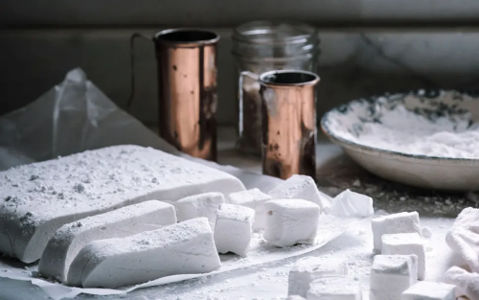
will need to grip the glass jar near (264,58), how wide is it
(in centimeters) Number only. Answer: 7.6
Estimate the distance from the camera to the square marshmallow near (301,192). (in centimeters) Number only. Answer: 102.3
Work out how long the copper mug handle near (133,67) is. (in centimeters) Number only. Answer: 7.5
Next: overall length of the glass jar near (264,58). (in centimeters) Number only. Answer: 12.1
what depth is the copper mug handle near (133,67) at
(in centimeters) Number only. Answer: 127.8
Measure longest side of the square marshmallow near (301,192). (in centimeters) Number only. Answer: 4.4
What is the real-world size of the copper mug near (186,89) at its longest (centimeters)? Number only. Answer: 11.6
